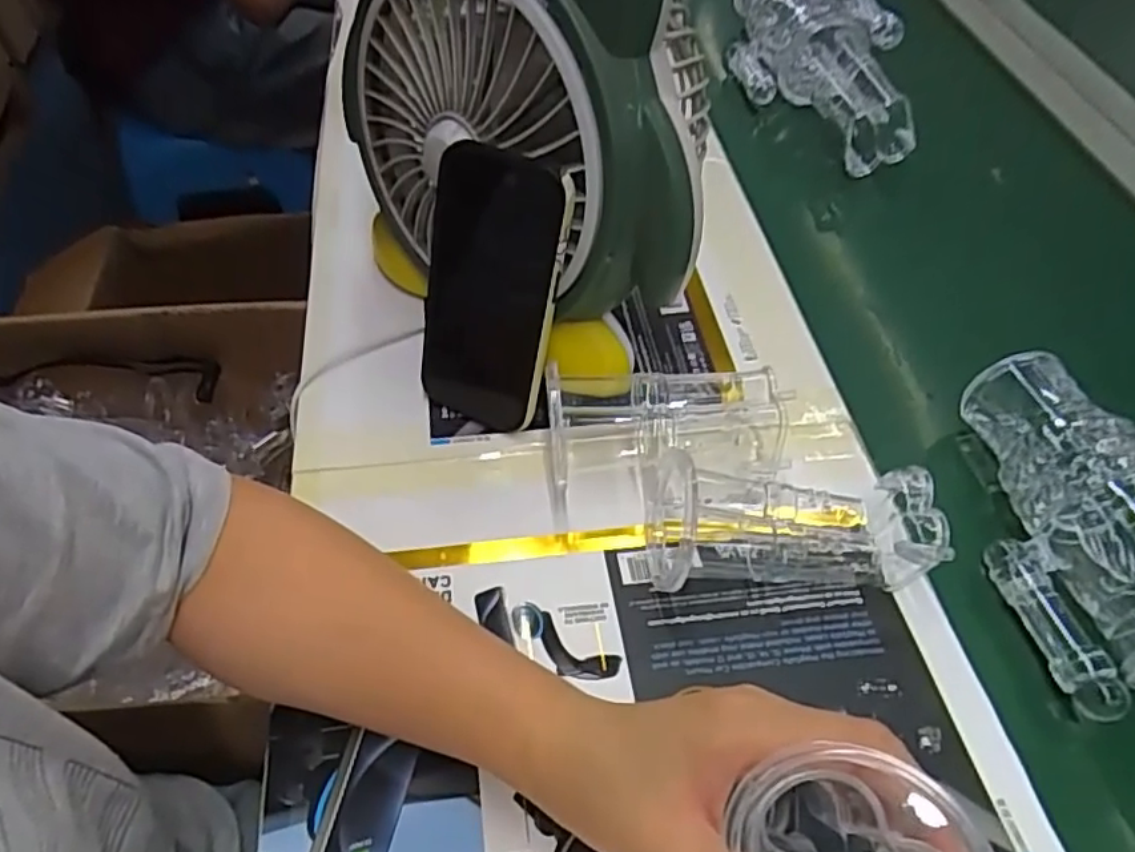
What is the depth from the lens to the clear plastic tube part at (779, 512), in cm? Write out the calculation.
Edges: (644, 520), (948, 522)
Physical size parallel to the image plane ≈ 15.3 cm
Size in pixels = sqrt((948 - 644)^2 + (522 - 520)^2) = 304 px
Focal length ≈ 770 px
Depth = focal length * physical size / size in pixels = 770 * 15.3 / 304 = 38.8 cm
